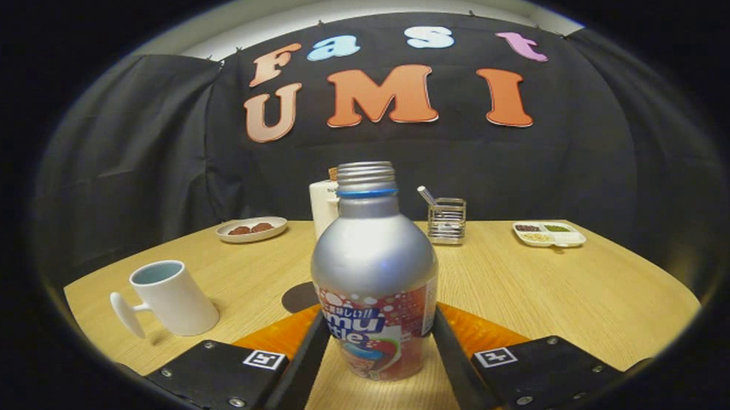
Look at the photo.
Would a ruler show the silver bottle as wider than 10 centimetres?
No.

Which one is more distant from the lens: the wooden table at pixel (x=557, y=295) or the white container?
The white container.

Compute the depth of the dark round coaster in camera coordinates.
30.3 centimetres.

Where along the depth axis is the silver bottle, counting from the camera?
10.2 centimetres.

